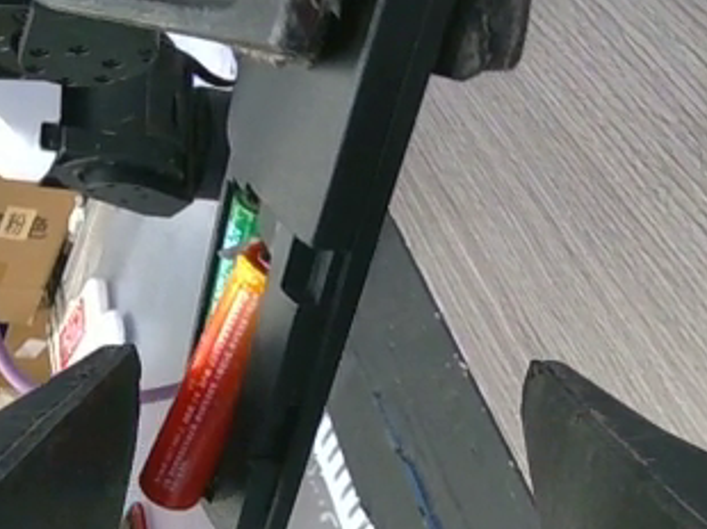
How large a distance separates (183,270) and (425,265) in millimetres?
308

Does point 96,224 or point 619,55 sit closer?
point 619,55

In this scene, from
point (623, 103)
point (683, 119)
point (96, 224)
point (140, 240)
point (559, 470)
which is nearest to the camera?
point (559, 470)

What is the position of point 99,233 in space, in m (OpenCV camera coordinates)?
(-0.252, -0.030, 0.881)

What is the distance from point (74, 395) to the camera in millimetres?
115

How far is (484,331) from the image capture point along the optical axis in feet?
1.21

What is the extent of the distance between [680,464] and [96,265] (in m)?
0.84

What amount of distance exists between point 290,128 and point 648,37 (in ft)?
0.76

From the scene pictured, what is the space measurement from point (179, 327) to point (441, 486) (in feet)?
1.09

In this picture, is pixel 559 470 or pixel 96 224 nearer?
pixel 559 470

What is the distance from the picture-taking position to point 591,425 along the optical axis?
0.11 meters

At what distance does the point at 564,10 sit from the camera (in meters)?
0.34

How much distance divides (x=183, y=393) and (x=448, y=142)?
289 mm

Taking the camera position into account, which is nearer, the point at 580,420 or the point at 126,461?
the point at 580,420

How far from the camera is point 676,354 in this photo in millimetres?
287

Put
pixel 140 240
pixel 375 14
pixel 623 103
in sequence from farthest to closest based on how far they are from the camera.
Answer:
pixel 140 240 > pixel 623 103 > pixel 375 14

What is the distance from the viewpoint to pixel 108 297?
0.82m

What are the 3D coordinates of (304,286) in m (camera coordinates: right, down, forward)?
(-0.006, 0.003, 0.114)

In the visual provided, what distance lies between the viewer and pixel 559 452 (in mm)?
120

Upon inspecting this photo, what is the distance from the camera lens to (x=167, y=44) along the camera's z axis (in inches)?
17.60

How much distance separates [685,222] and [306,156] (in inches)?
8.41

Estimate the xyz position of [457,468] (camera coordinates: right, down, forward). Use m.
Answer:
(0.043, 0.086, 0.376)

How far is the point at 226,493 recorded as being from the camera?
5.19 inches
